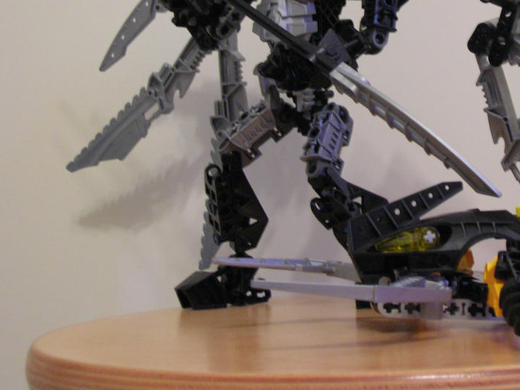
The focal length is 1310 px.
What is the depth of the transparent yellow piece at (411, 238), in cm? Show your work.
Opposite edges: (375, 246), (440, 239)
Real span ≈ 2.7 cm
Apparent span = sqrt((440 - 375)^2 + (246 - 239)^2) = 65 px
Depth = focal length * real span / apparent span = 1310 * 2.7 / 65 = 54.4 cm
